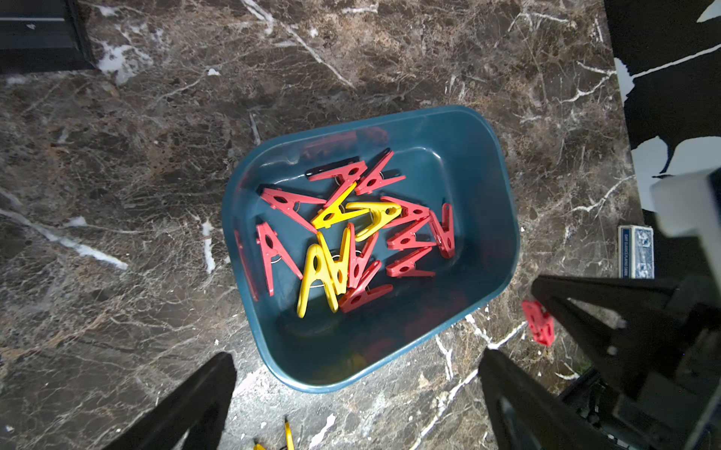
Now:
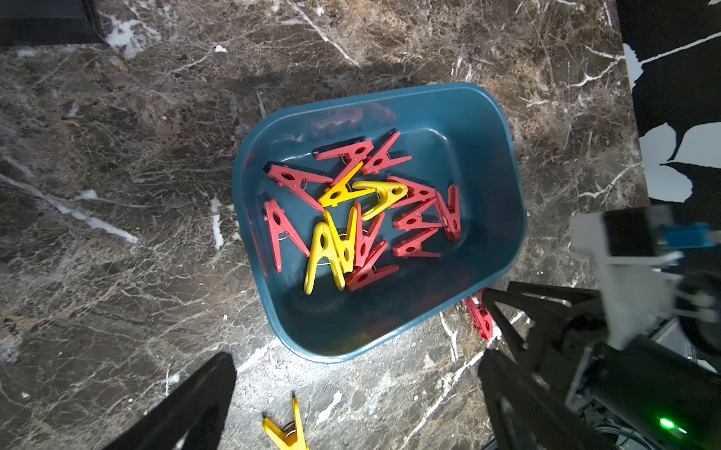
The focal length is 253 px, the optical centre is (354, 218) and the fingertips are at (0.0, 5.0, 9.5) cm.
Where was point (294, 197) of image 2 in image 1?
[287, 219]
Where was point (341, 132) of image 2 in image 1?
[335, 154]
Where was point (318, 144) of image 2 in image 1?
[311, 166]
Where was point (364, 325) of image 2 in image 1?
[358, 347]
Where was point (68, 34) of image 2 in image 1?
[58, 62]
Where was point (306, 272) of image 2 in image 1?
[299, 295]
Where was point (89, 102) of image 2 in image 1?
[79, 128]
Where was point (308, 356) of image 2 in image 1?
[298, 386]
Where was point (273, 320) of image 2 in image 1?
[262, 349]
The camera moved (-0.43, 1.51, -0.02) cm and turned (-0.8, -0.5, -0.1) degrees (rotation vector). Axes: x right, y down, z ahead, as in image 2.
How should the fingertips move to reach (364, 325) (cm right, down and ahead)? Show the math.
In image 1: (358, 347)
Lens distortion: small, but non-square pixels can throw off triangulation
Estimated depth ≈ 20.2 cm
Right of the camera ≈ 0.8 cm
Down from the camera ≈ 8.0 cm
Offset = (right, down, depth) − fingertips = (0.8, 8.0, 20.2) − (0.0, 5.0, 9.5) = (0.8, 3.0, 10.7) cm
Would the fingertips close on that exact spot? no
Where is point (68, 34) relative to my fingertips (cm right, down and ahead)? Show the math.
In image 1: (58, 62)
Lens distortion: small
With the camera's turn undone = (58, 62) rotated by (0.8, 0.5, 0.1) degrees = (61, 58)
Parallax in y = 58 − 34 = 24 px
Pixels from centre = 58 − 218 = -160 px
Depth = (focal length × move down − pixels from centre × move ahead) ÷ parallax = (253 × 1.51 − (-160) × (-0.02)) ÷ 24 = (382.03 − 3.2) ÷ 24 = 378.83 ÷ 24 = 15.8 cm
Right of the camera ≈ -17.9 cm
Down from the camera ≈ -10.9 cm
Offset = (right, down, depth) − fingertips = (-17.9, -10.9, 15.8) − (0.0, 5.0, 9.5) = (-17.9, -15.9, 6.3) cm
Would the fingertips close on that exact spot? no
